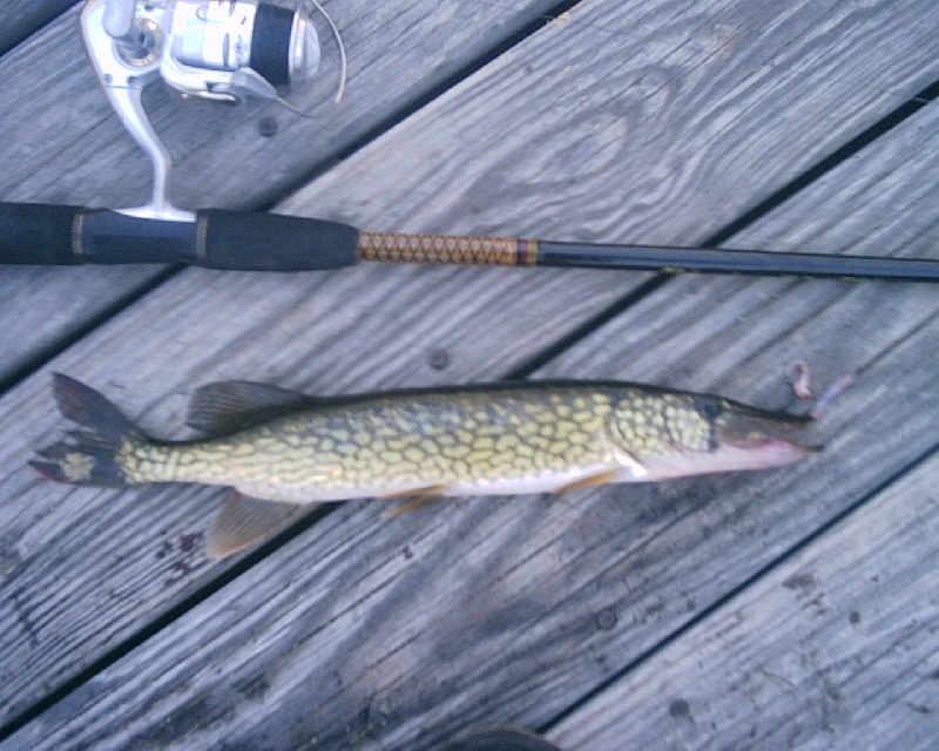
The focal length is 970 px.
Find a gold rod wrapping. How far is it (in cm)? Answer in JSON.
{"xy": [447, 249], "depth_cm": 46.6}
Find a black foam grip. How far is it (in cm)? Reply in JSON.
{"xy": [274, 242], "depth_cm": 46.9}
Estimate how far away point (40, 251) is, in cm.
46.4
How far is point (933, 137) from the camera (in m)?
0.499
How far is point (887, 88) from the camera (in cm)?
50.2
